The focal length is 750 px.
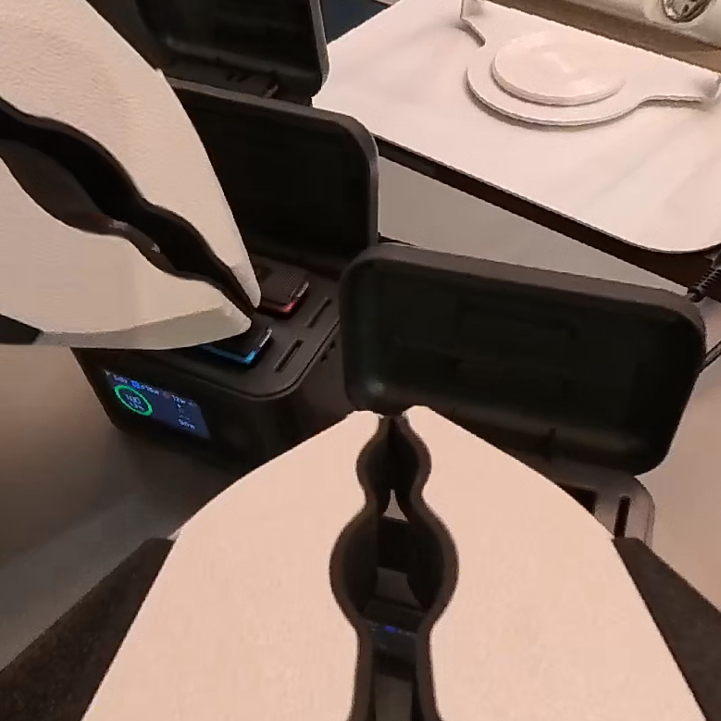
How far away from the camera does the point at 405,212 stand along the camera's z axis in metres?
0.317

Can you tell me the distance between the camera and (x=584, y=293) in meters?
0.145

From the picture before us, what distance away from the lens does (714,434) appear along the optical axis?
228 millimetres

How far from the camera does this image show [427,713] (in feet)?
0.223

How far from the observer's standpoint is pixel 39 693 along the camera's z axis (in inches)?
2.84

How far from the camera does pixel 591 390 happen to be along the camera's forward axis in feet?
0.542

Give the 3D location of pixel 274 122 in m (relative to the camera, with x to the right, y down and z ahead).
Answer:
(-0.020, -0.057, 0.202)

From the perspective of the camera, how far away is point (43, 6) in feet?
0.471

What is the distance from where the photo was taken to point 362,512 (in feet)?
0.323

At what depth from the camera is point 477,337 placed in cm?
16.6
